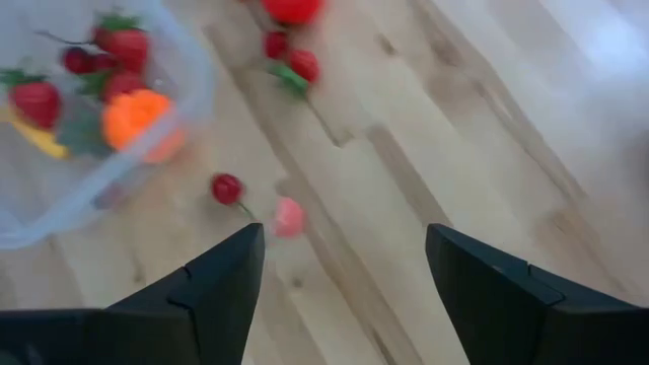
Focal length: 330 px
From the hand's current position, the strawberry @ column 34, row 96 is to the left.
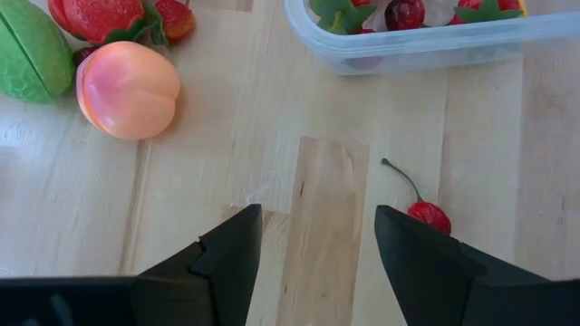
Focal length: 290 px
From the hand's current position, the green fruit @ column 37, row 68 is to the left.
